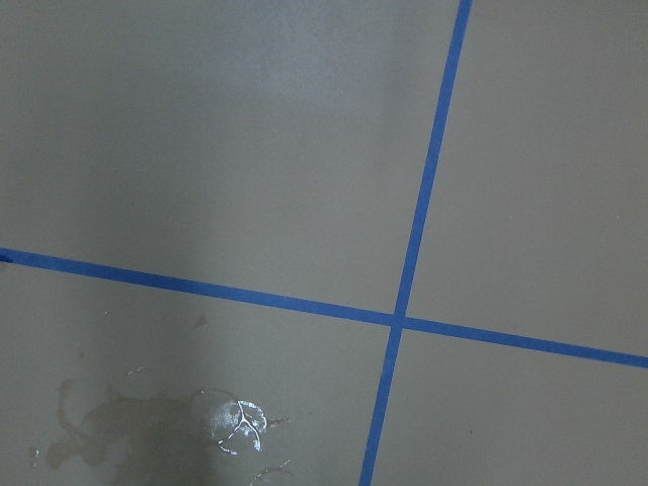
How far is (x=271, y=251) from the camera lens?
366 millimetres

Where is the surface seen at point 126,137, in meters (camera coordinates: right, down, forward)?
(-0.147, -0.077, 0.347)

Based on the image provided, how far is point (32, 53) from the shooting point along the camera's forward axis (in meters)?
0.335

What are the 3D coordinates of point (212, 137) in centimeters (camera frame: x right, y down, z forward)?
(-8.5, -7.9, 35.5)

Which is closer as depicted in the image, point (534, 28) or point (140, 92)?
point (140, 92)

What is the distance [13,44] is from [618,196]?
49.3 cm

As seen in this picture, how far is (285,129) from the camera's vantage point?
36.2 centimetres

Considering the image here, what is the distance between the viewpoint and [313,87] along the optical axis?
1.191ft

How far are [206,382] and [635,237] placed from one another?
38.4 centimetres

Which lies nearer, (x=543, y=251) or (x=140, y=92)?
(x=140, y=92)

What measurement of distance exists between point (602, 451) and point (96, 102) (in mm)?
513

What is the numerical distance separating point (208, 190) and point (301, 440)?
0.699 feet

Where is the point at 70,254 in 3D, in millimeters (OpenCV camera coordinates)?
(-188, 10, 346)

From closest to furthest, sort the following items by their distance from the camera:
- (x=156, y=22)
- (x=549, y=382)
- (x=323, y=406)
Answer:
1. (x=156, y=22)
2. (x=323, y=406)
3. (x=549, y=382)

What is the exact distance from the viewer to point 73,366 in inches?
13.80

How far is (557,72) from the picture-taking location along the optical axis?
0.389 meters

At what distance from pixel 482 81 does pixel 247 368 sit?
0.299 metres

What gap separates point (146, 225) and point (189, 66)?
12.4 cm

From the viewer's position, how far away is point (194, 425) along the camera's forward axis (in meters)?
0.365

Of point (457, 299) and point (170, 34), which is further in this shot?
point (457, 299)

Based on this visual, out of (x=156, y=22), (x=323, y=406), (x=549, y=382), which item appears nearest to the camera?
(x=156, y=22)

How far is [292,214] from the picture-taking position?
36.6 centimetres

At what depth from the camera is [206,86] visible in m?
0.352
